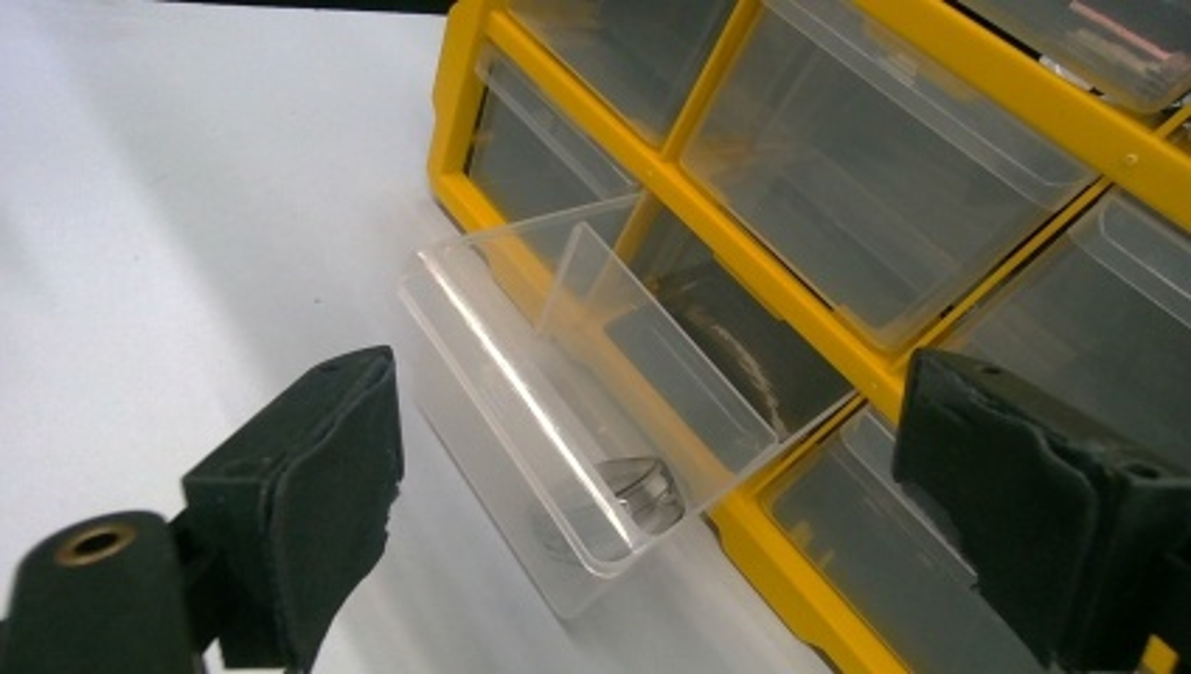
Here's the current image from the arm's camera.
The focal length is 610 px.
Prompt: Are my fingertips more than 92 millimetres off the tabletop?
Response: yes

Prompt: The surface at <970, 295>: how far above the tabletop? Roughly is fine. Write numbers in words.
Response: one hundred fifty-six millimetres

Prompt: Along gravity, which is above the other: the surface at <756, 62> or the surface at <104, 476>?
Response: the surface at <756, 62>

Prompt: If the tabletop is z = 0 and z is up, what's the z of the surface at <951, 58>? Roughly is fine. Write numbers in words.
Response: two hundred four millimetres

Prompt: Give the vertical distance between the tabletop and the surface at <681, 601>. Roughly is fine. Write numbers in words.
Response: zero millimetres

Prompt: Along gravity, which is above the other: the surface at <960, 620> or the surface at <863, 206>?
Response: the surface at <863, 206>

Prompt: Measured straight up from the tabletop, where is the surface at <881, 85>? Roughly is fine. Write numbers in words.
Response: one hundred eighty-nine millimetres

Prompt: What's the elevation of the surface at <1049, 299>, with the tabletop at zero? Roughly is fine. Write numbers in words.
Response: one hundred sixty-nine millimetres

